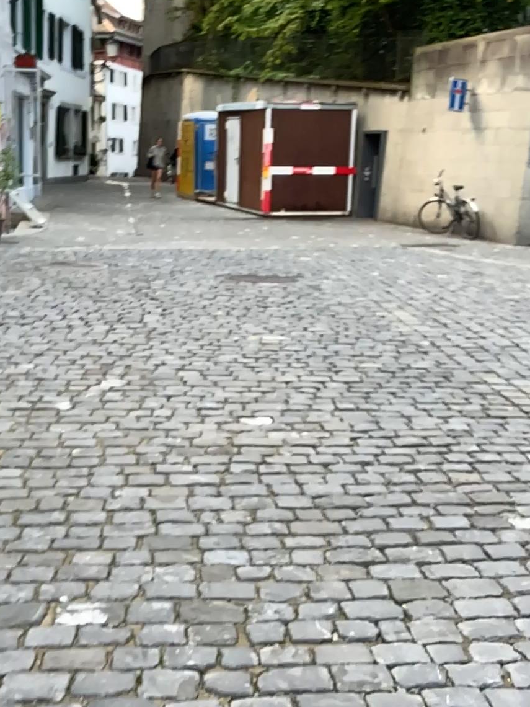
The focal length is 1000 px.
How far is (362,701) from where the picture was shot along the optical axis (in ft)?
7.85

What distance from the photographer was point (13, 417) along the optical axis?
473cm

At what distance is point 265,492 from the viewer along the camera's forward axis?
380 cm

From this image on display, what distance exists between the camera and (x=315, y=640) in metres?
2.67

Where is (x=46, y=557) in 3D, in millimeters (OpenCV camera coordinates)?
(-712, 664, 3189)

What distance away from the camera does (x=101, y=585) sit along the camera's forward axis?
118 inches

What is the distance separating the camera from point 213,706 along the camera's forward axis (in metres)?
2.36

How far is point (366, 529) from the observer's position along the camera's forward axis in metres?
3.45

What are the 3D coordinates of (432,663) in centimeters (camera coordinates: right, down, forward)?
(43, 80, 257)

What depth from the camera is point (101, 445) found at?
4349mm

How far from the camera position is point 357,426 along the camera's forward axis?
4.65 meters
